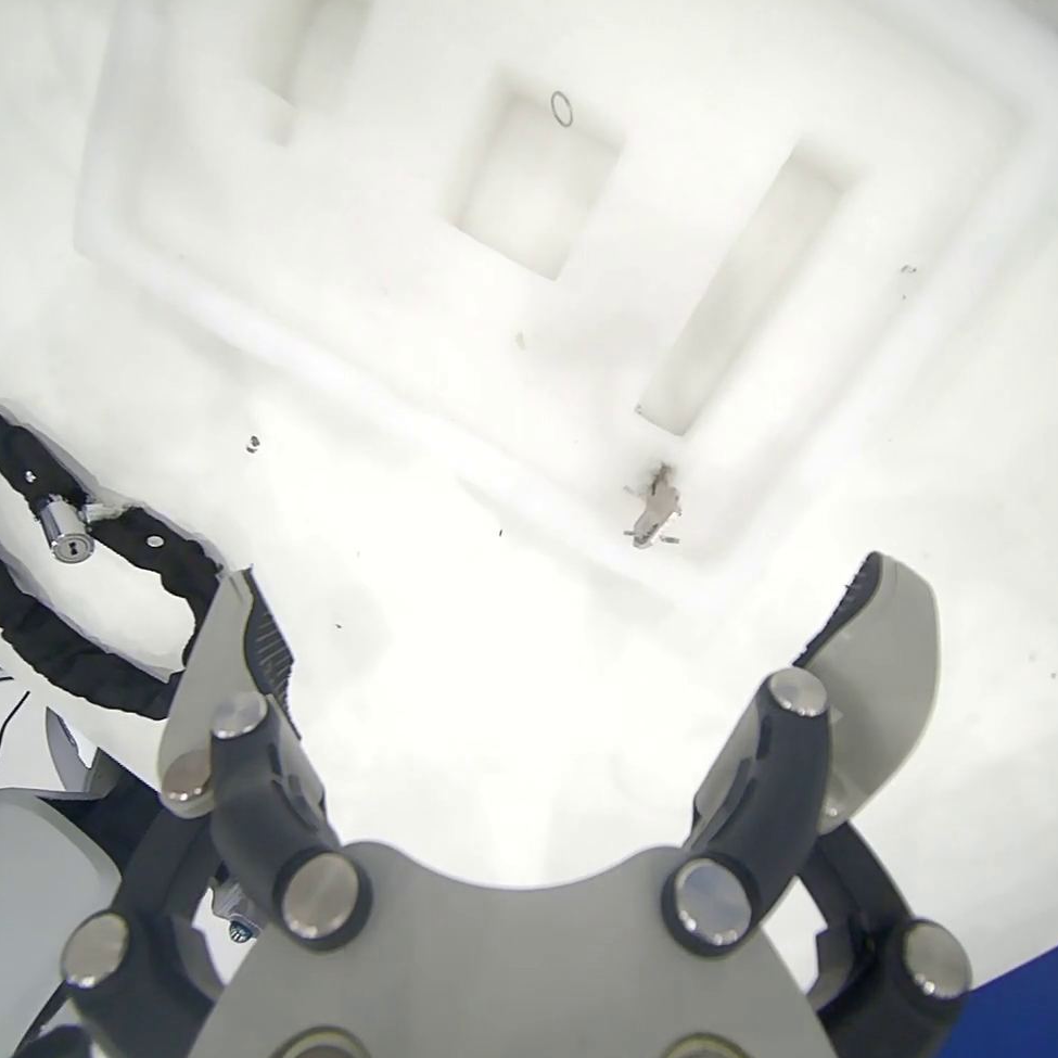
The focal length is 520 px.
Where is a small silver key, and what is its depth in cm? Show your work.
Pixel: (658, 508)
Edges: (650, 545), (656, 470)
Size in pixels = √((656 - 650)² + (545 - 470)²) = 75 px
Physical size ≈ 2.9 cm
Depth = focal length · physical size / size in pixels = 520 · 2.9 / 75 = 20.1 cm
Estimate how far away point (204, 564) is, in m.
0.277
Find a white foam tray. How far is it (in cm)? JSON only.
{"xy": [216, 284], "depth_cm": 19.9}
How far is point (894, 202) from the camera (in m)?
0.154
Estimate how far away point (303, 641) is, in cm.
29.9
